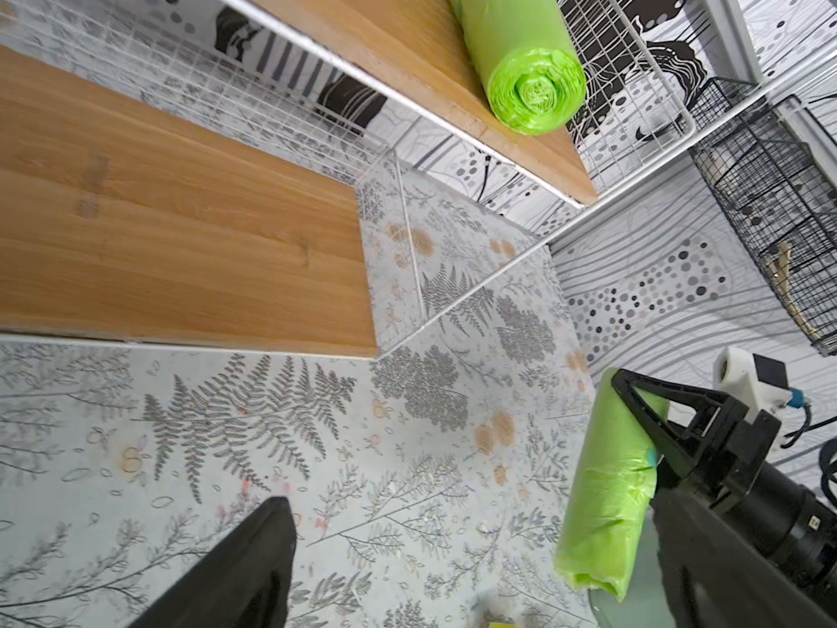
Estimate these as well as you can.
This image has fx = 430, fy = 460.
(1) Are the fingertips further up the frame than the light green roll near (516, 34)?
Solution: no
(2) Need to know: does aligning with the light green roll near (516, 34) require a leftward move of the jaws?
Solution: no
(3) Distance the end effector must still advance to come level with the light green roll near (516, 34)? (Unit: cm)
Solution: about 15.4 cm
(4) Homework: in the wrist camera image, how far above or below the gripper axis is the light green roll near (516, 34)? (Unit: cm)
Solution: 9.0 cm up
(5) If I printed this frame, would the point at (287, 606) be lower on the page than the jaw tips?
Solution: yes
